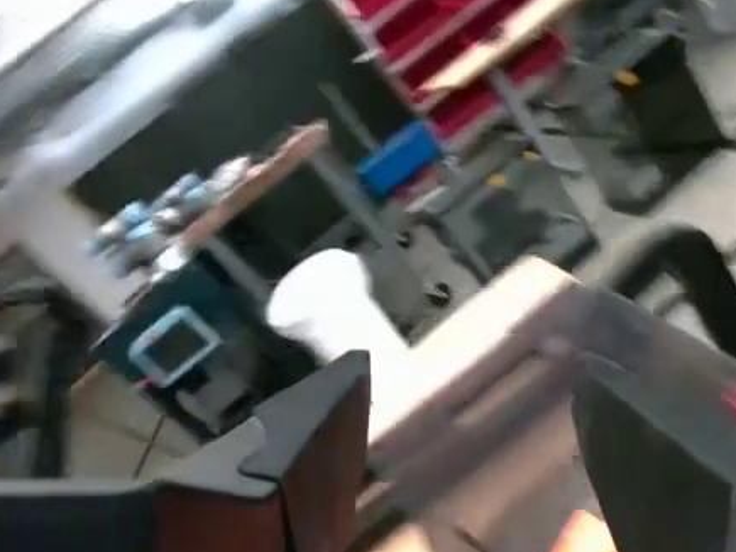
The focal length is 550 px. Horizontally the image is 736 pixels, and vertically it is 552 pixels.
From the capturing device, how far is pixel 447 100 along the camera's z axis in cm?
358.0

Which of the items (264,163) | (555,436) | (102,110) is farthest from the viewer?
(102,110)

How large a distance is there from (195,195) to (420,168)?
154.1cm

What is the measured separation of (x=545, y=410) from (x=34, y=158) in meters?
4.668

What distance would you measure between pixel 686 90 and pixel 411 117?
7.344 ft

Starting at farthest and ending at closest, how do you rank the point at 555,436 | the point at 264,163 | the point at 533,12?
the point at 533,12, the point at 264,163, the point at 555,436

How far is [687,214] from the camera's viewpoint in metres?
1.816

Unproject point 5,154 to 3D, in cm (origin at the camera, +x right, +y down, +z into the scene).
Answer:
(-256.4, -86.5, 416.1)

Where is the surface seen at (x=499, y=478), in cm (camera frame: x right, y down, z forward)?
(8.1, 12.4, 32.6)

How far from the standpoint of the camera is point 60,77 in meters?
4.053

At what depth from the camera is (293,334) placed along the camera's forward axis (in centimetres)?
192.9

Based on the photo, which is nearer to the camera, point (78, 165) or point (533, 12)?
point (533, 12)

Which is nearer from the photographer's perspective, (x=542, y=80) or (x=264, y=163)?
(x=264, y=163)

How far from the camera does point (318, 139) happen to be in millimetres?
2249

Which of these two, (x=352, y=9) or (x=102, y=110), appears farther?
(x=102, y=110)

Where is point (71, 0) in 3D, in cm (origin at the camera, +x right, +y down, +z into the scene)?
(-199.6, -187.1, 391.1)

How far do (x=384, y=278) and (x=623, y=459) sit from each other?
8.311ft

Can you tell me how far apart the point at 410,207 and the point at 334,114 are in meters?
0.980

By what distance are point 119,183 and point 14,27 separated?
1200mm

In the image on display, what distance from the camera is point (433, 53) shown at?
11.910 feet

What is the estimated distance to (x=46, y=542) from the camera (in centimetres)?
3.7

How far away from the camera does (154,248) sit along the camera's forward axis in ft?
7.628

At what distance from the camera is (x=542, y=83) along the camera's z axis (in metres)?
3.383
